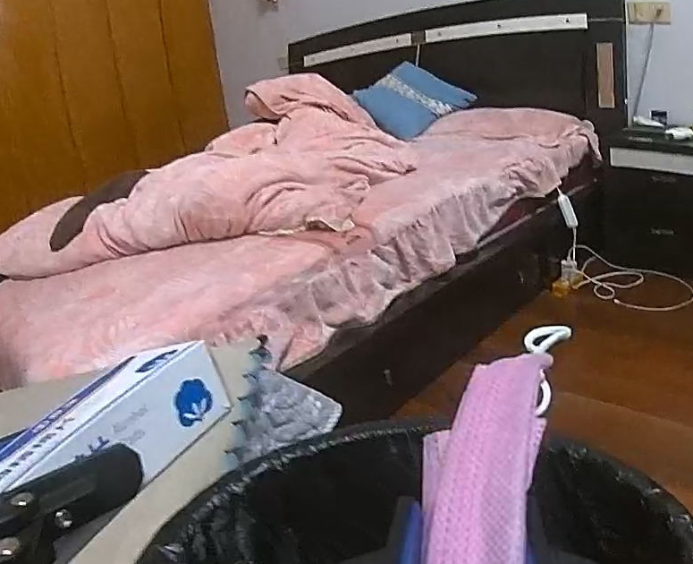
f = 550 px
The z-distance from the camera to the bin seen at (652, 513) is 0.8 feet.
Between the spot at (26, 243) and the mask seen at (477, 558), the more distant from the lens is the spot at (26, 243).
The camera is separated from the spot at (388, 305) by 4.1 feet.
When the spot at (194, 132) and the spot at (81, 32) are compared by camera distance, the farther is the spot at (194, 132).
